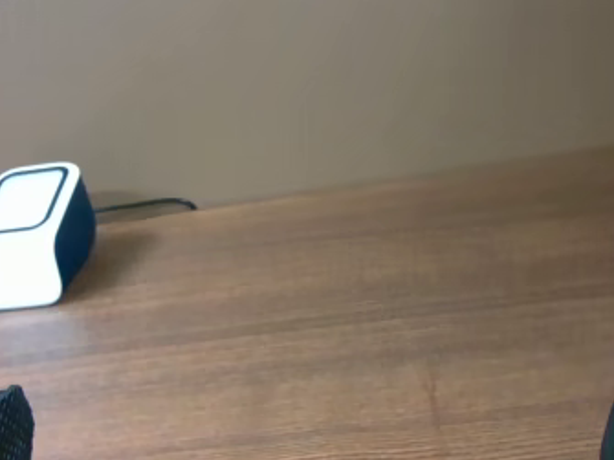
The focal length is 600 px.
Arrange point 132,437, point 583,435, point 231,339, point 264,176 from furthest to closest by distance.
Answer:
point 264,176 → point 231,339 → point 132,437 → point 583,435

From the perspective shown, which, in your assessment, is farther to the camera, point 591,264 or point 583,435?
point 591,264

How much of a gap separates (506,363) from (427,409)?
62 millimetres

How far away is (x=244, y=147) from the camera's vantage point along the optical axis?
2.027ft

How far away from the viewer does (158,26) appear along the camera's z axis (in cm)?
55.8

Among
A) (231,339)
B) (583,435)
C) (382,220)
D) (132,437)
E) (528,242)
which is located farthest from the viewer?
(382,220)

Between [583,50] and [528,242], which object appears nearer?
[528,242]

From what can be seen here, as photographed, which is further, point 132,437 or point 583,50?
point 583,50

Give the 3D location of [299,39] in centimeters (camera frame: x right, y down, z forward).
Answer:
(-0.7, -18.4, 56.7)

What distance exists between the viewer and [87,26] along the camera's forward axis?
55.7cm

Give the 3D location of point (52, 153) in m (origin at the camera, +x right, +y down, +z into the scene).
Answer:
(-0.264, -0.080, 0.617)

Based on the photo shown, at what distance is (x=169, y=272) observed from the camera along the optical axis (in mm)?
534

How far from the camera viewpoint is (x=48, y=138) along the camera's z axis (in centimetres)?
60.9

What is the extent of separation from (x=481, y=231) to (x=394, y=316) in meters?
0.136

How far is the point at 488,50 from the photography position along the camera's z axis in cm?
57.5

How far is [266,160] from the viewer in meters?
0.626

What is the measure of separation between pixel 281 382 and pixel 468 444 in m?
0.122

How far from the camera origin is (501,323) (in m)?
0.400

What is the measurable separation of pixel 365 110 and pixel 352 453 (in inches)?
14.54

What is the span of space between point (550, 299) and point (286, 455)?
0.213 m

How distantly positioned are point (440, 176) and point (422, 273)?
0.617 feet

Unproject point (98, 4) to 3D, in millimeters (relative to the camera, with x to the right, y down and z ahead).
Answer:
(-195, -211, 548)

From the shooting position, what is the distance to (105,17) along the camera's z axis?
1.817 feet
